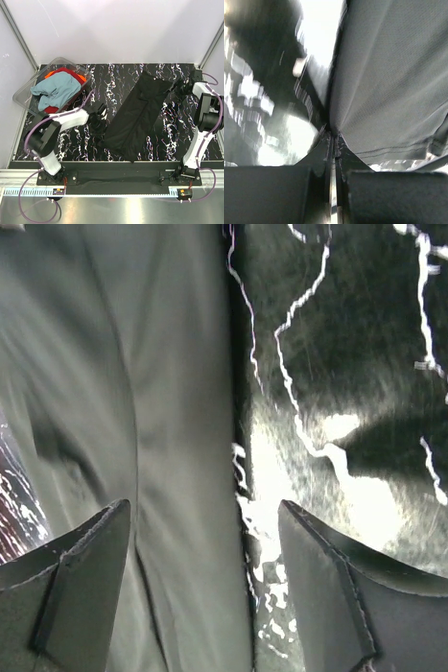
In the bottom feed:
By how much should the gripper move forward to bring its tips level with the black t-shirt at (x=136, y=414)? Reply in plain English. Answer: Moving straight along its axis, the tool tip reaches the level of the black t-shirt at (x=136, y=414) after 6.7 cm.
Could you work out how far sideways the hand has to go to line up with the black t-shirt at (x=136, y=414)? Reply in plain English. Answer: Seen from the wrist camera, the black t-shirt at (x=136, y=414) is offset from the fingertips by 3.7 cm left.
